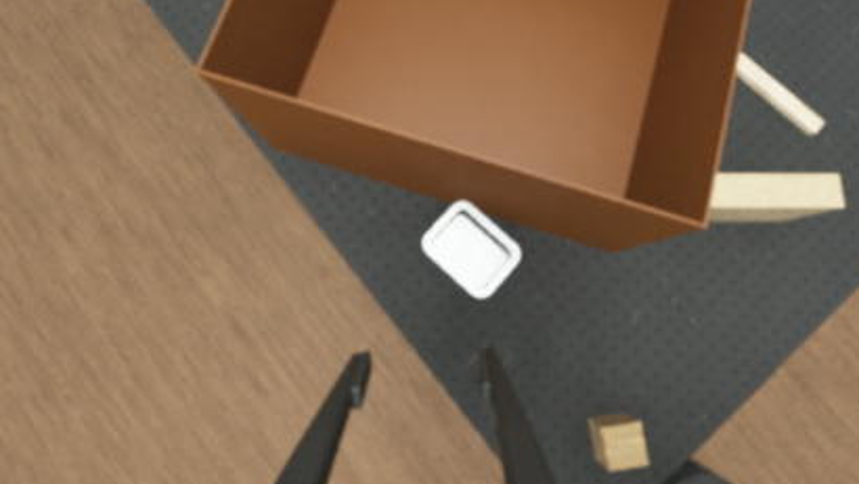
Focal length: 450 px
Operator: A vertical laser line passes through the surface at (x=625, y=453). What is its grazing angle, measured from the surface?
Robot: 90°.
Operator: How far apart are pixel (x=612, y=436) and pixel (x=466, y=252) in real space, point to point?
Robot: 211 mm.
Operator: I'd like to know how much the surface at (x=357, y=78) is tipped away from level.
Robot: 0°.
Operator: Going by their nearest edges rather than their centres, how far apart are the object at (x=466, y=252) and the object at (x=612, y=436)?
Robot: 154 mm.
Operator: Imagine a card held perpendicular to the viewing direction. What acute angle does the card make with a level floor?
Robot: 7°.
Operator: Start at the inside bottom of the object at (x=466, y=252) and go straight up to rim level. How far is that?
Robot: 37 mm.
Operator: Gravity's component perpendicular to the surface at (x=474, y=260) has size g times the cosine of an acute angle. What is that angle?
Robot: 0°.
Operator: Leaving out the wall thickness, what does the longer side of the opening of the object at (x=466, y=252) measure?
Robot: 67 mm.
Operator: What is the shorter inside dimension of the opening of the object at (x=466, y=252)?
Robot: 48 mm.
